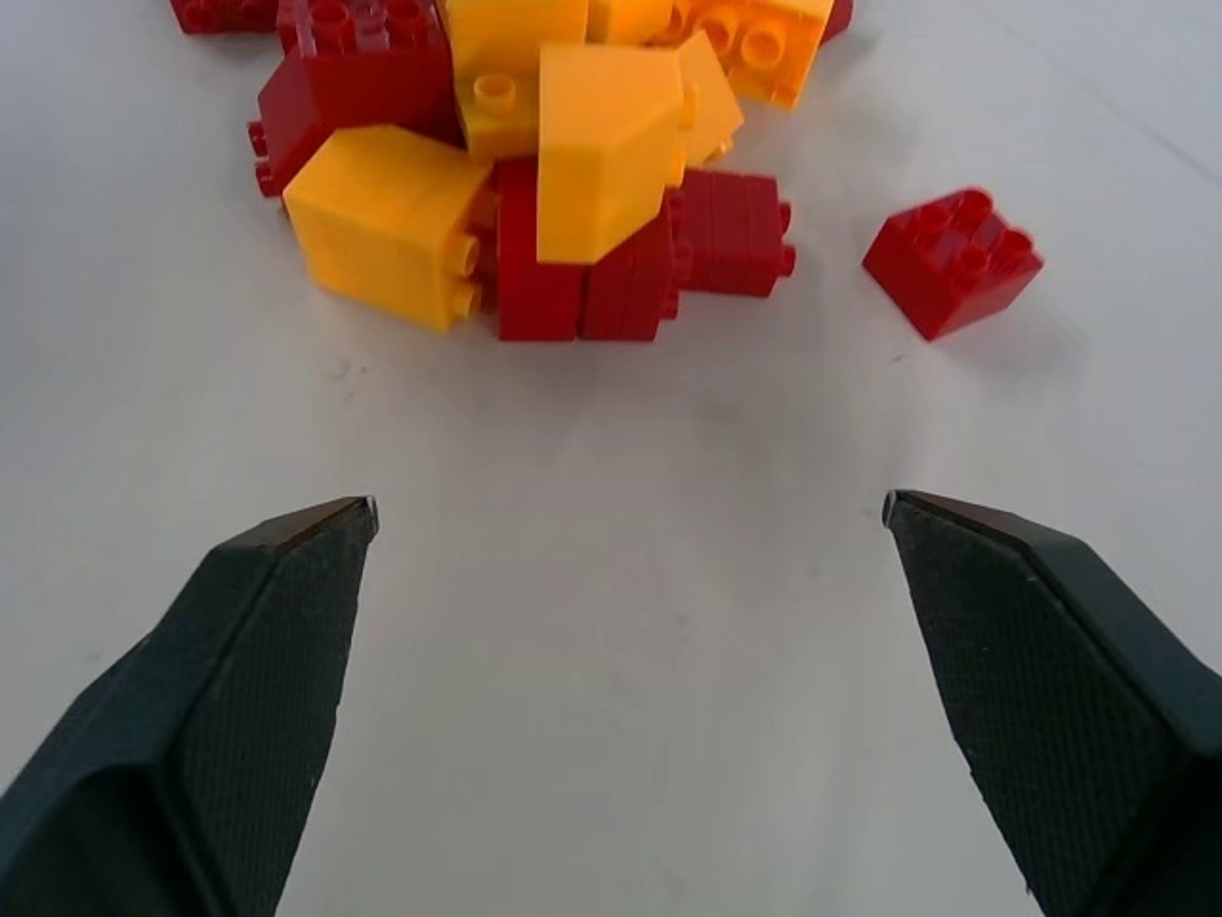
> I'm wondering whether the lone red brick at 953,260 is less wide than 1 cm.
no
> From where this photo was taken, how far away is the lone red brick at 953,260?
roughly 0.187 m
